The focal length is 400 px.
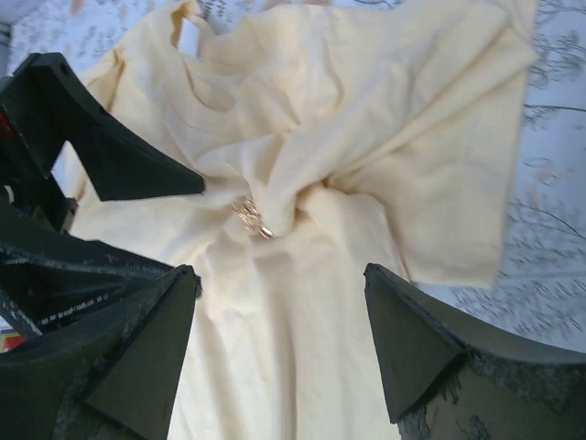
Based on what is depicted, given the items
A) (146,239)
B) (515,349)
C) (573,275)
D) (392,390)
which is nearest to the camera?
(515,349)

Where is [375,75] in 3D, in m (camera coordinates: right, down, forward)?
(0.053, -0.093, 0.257)

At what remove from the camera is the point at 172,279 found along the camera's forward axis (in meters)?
0.125

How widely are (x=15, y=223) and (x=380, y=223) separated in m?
0.187

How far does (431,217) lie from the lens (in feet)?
0.789

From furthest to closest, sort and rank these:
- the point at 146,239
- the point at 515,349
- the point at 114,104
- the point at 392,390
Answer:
the point at 114,104
the point at 146,239
the point at 392,390
the point at 515,349

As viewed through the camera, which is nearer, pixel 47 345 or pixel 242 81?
pixel 47 345

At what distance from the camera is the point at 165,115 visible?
1.304 ft

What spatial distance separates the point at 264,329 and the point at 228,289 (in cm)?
4.8

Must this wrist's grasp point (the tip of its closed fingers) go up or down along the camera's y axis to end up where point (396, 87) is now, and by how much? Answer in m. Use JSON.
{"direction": "up", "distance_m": 0.095}

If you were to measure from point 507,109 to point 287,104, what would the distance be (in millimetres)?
156

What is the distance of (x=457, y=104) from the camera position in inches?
9.38

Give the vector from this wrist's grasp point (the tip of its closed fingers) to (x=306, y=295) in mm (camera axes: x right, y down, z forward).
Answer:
(15, 34, 135)

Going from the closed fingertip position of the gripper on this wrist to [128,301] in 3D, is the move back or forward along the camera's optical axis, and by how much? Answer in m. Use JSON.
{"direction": "back", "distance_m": 0.045}

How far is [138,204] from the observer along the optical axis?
41.2 centimetres

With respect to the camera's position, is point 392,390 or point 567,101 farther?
point 567,101

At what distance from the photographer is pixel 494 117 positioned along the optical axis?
226 millimetres

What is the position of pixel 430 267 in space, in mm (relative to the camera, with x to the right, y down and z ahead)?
(82, 28, 237)

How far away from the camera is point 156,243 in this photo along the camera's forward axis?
15.27 inches

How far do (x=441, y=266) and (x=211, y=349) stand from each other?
0.200 meters

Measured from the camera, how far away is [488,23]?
0.233 m

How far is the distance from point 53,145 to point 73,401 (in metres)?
0.207

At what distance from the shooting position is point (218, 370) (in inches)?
12.71

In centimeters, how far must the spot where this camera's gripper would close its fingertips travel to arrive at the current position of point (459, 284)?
12.8

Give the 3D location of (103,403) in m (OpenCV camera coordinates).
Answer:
(-0.036, 0.035, 0.073)

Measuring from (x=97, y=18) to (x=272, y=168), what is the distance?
417 mm

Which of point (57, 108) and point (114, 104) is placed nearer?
point (57, 108)
